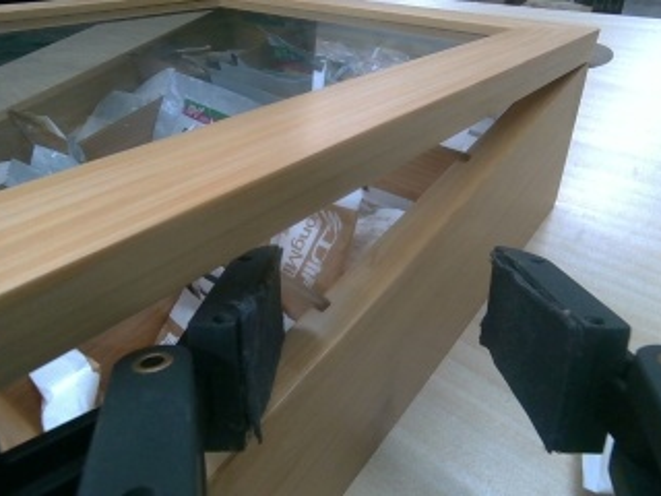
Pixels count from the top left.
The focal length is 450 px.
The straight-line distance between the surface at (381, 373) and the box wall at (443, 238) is 4 cm.
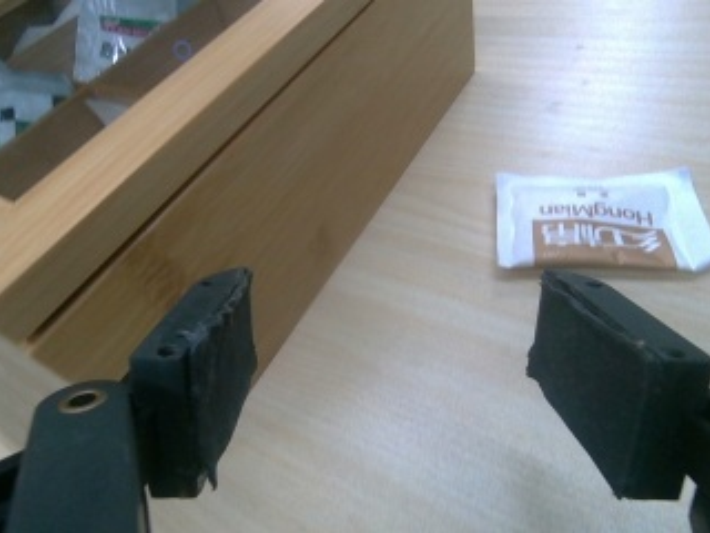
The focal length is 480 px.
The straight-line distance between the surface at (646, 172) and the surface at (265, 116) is 15 cm.
